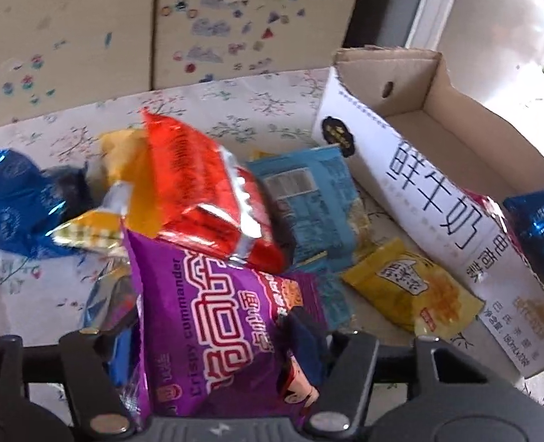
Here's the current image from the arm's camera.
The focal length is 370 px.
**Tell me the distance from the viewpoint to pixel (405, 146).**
9.9 inches

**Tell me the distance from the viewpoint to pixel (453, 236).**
9.5 inches

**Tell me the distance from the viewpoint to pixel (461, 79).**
19.8 inches

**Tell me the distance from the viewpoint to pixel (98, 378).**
2.8 inches

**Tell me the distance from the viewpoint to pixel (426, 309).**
8.4 inches

